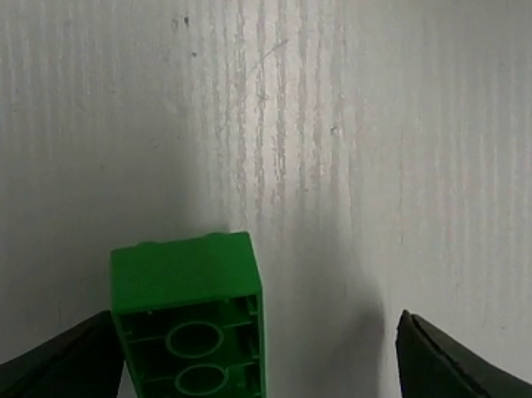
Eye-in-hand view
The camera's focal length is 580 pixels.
Q1. Which way is the green brick, left or right of the gripper jaws?
A1. Left.

Q2. Looking at this photo, what's the depth of the green brick?
A2. 12.0 cm.

